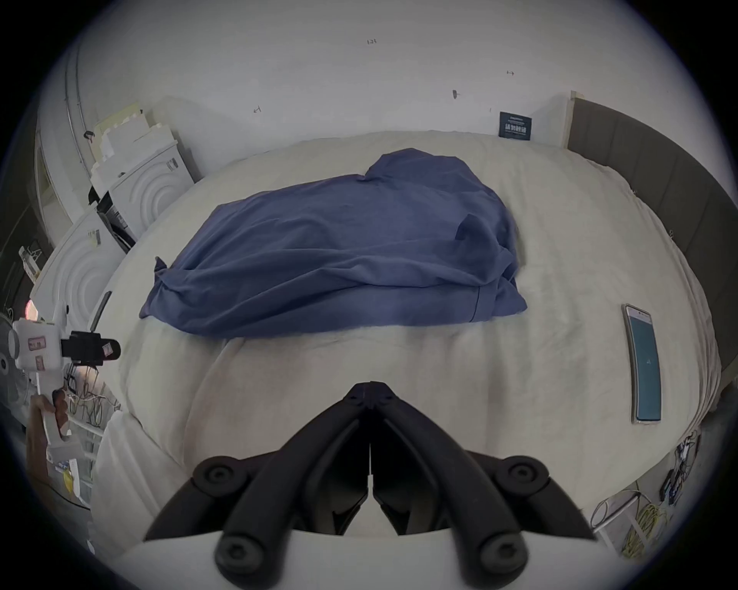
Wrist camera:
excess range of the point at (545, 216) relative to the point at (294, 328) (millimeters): 57
